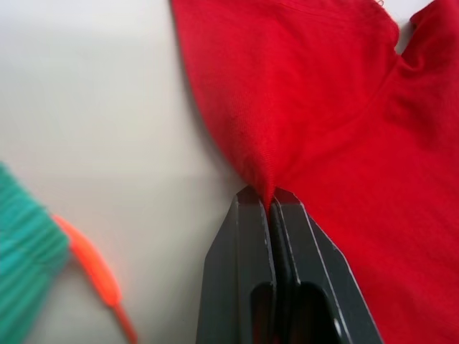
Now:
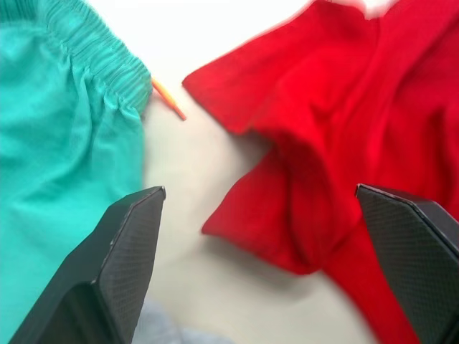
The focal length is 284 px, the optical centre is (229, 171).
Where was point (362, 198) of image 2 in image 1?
on the gripper
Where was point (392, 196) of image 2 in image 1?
on the gripper
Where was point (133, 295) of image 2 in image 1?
on the gripper
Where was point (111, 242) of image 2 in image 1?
on the gripper
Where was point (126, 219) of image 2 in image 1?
on the gripper
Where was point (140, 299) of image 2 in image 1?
on the gripper
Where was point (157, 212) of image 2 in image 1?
on the gripper
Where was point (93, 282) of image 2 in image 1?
on the gripper
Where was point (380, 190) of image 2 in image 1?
on the gripper
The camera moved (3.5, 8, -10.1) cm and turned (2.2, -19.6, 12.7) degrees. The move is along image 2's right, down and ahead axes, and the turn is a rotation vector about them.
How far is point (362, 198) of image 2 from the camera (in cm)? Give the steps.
Same point in image 1: it moves with the camera, so can't triangulate
Depth ~ 9.7 cm
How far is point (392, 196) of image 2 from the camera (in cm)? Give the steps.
Same point in image 1: it moves with the camera, so can't triangulate
Depth ~ 8.0 cm
